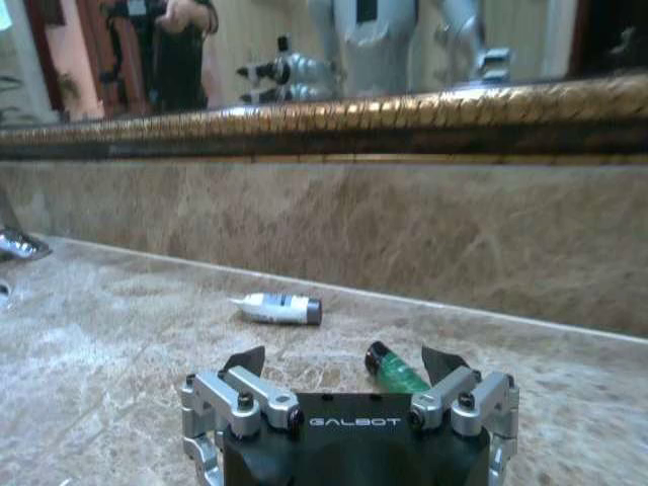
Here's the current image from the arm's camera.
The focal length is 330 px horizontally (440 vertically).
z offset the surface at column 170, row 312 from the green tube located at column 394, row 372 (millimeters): 156
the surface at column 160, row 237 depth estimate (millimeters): 566
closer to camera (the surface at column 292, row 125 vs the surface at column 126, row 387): surface at column 126, row 387
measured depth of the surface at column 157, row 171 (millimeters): 530
